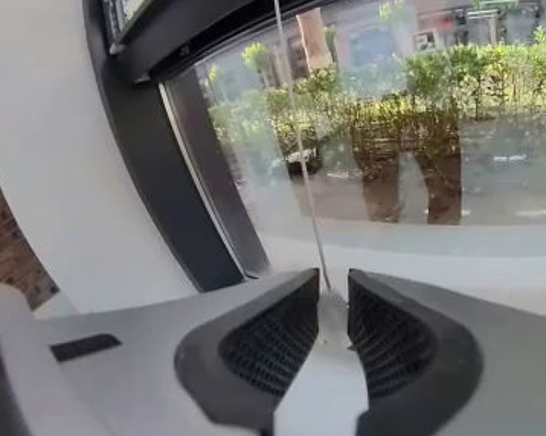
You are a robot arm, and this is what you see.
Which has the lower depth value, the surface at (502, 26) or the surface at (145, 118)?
surface at (502, 26)
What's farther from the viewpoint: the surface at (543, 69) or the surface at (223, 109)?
surface at (223, 109)
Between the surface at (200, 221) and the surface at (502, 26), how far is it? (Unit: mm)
704
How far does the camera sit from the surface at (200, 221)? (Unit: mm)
599
